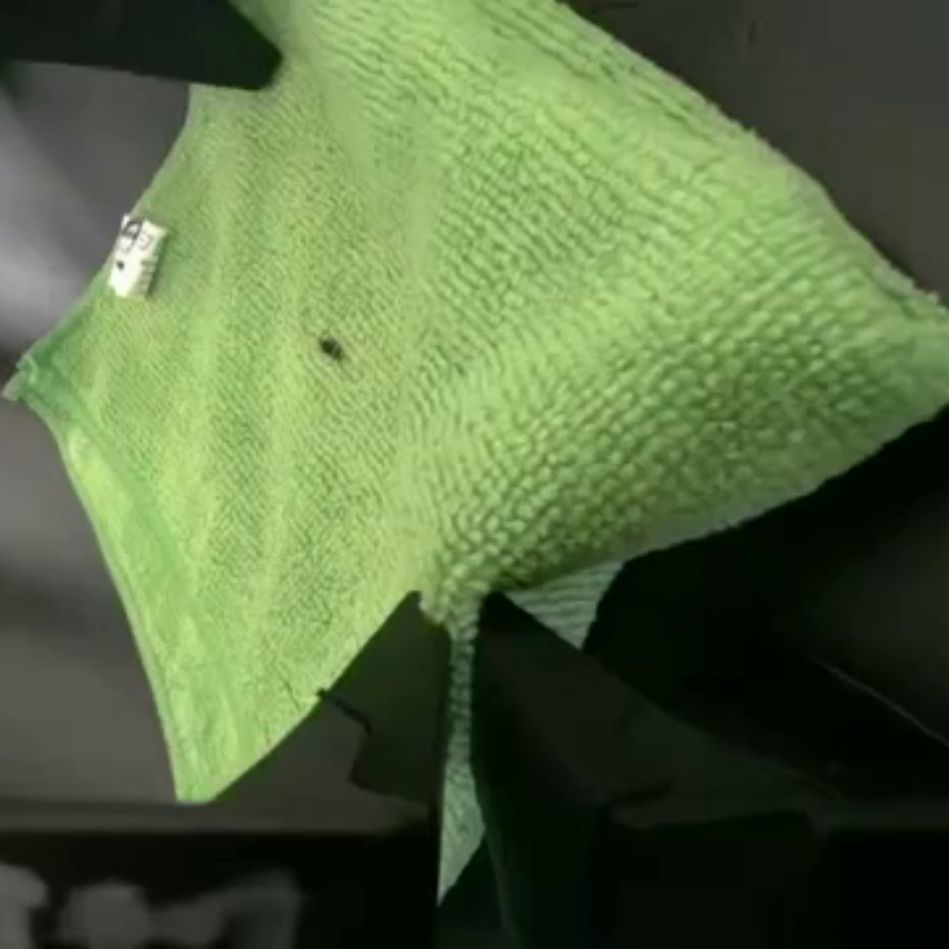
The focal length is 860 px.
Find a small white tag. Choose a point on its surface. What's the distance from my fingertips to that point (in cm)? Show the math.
Where the fingertips would meet: pixel (451, 625), depth: about 10.9 cm
Small white tag: pixel (135, 257), depth: about 24.6 cm
Forward = object depth - fingertip depth = 24.6 - 10.9 = 13.7 cm
Right of the fingertips: about -7.8 cm
Down from the fingertips: about -8.3 cm
Total distance = sqrt(forward^2 + right^2 + down^2) = sqrt(13.7^2 + (-7.8)^2 + (-8.3)^2) = 17.8 cm
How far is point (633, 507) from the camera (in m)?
0.098
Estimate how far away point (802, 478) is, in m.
0.097
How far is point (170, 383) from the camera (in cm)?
23.0
